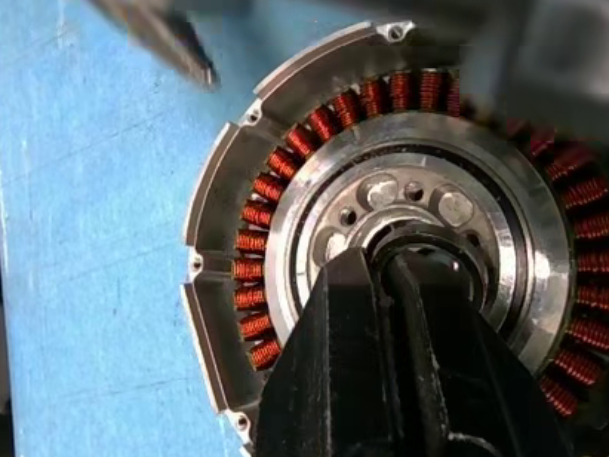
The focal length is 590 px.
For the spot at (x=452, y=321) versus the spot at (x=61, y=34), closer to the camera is the spot at (x=452, y=321).
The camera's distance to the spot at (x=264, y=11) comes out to 16 centimeters.
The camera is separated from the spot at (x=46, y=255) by 19 centimeters.
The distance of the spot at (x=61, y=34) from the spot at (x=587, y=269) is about 18 centimeters.
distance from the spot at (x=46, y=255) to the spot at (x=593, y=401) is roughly 16 centimeters
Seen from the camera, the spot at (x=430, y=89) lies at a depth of 11 centimeters.
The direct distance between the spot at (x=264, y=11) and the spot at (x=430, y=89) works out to 7 centimeters.
